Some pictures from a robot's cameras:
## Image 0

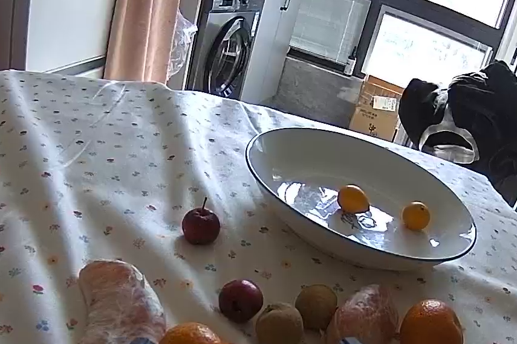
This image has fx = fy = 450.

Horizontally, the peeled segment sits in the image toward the right.
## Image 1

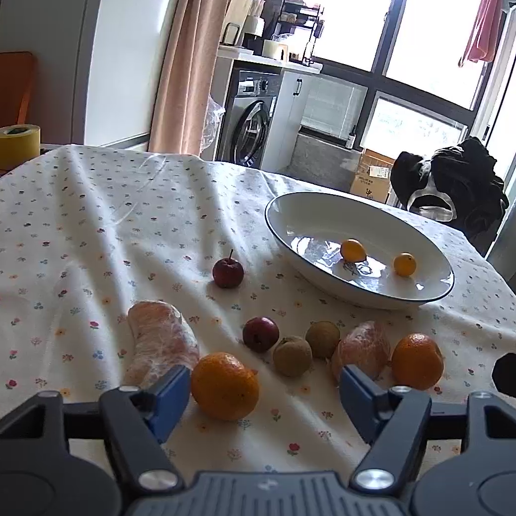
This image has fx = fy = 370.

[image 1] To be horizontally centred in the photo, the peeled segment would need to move left.
